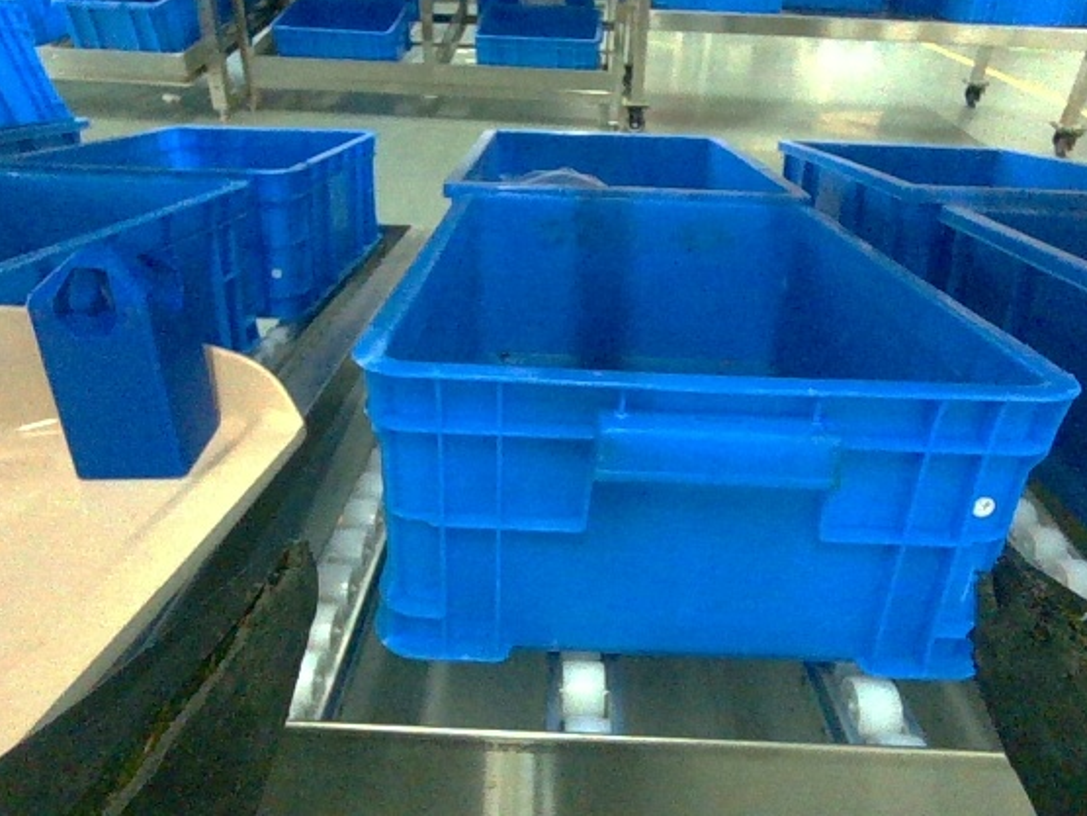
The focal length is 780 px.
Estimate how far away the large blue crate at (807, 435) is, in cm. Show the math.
Actual size ≈ 29.7 cm
Opposite edges: (369, 418), (1049, 445)
Apparent size = sqrt((1049 - 369)^2 + (445 - 418)^2) = 681 px
Depth = focal length * actual size / apparent size = 780 * 29.7 / 681 = 34.0 cm
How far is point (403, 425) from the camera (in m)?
0.335
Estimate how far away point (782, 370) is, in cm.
72.7
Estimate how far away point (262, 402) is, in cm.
35.3
